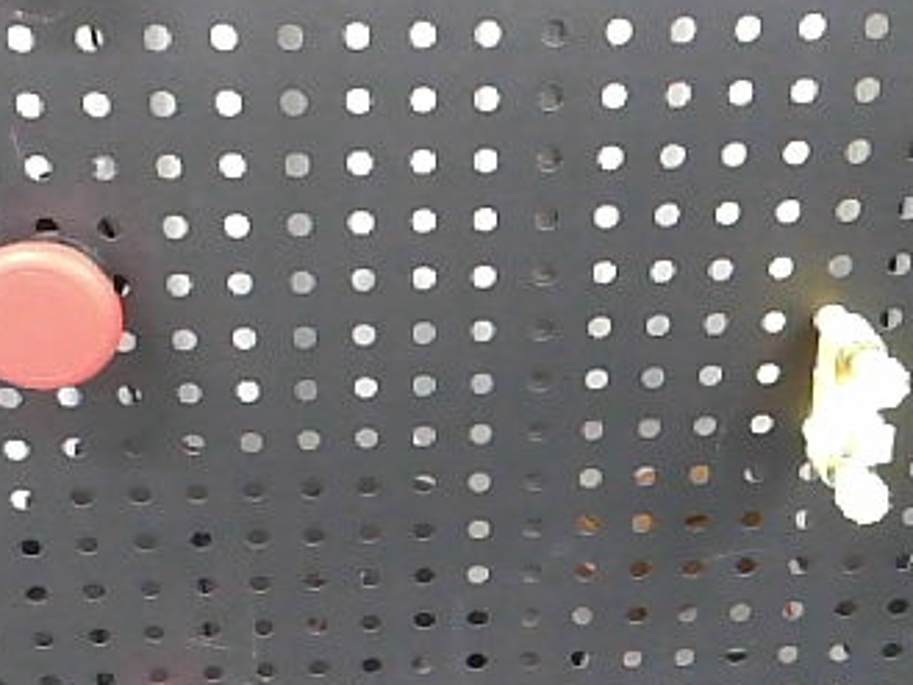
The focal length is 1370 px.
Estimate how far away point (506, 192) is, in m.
0.347
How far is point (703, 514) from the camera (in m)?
0.393
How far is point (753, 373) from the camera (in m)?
0.372
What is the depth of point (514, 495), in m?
0.389
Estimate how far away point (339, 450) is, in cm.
37.9
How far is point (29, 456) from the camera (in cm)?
37.2
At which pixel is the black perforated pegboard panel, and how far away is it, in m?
(473, 153), 0.342 m
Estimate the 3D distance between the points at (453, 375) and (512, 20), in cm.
9.5
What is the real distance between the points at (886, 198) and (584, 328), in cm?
8.5
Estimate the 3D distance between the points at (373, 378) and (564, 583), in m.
0.088
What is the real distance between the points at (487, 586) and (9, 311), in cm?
15.8
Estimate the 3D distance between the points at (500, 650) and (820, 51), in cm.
19.3
